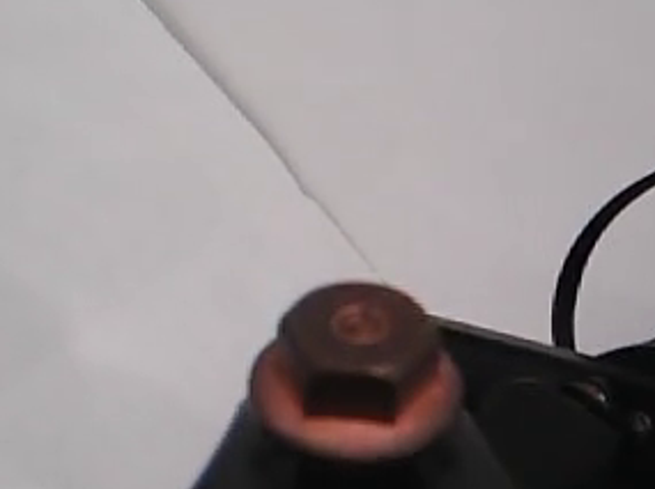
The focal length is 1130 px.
[request] Please tell me the depth of the surface at (357, 237) as seen from the camera. (Unit: cm) Round it.
[reply] 80
[request] Could you estimate how far the surface at (486, 12) is from the camera (cm)? Round it.
[reply] 70
[request] Does the surface at (651, 393) or the surface at (564, 88) sit farther from the camera?
[reply] surface at (564, 88)
[request] From where this photo was taken, how far away is the surface at (578, 37) (cm)? Round it.
[reply] 68
[request] please estimate depth for the surface at (460, 177)
(Unit: cm) Round it.
[reply] 75
[request] Camera-to-surface at (120, 290) range (cm)? Round it.
[reply] 61
[request] Length of the straight line joining the surface at (120, 290) and the surface at (578, 37) (cm)? Round it.
[reply] 31
